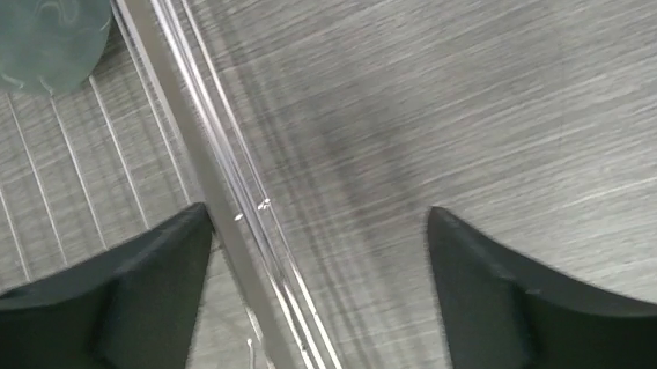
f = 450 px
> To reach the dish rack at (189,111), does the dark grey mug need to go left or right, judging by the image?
right
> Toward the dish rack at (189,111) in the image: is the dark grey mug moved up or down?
down
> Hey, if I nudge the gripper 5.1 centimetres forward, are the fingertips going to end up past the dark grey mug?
no
